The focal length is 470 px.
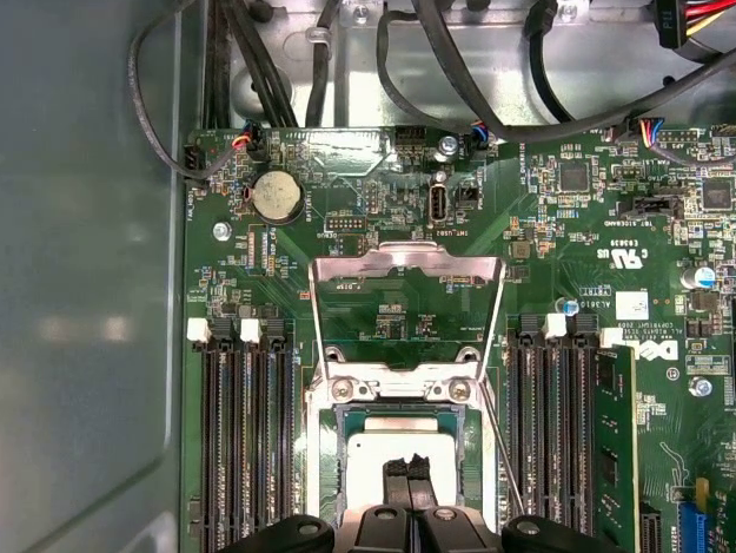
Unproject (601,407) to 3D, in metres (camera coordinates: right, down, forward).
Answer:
(0.089, 0.050, 0.176)

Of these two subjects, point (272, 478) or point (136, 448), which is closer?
point (136, 448)

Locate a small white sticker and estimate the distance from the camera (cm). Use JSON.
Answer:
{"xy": [630, 303], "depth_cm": 18.8}

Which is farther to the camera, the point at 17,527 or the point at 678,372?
the point at 678,372

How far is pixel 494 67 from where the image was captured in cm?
21.0

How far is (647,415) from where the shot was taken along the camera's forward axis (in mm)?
186

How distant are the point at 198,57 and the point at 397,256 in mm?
143

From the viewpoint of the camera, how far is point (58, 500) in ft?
0.40

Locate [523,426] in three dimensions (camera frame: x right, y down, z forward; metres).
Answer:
(0.062, 0.060, 0.185)

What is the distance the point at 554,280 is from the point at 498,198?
0.132 feet

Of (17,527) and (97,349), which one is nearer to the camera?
(17,527)

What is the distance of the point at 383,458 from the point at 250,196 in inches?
4.56

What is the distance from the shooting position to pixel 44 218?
12.1 centimetres

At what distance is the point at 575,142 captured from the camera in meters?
0.19

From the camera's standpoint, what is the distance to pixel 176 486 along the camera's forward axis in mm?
189

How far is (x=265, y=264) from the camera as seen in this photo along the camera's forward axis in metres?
0.19

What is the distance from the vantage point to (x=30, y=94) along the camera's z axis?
116 millimetres

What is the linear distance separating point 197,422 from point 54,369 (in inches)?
3.02
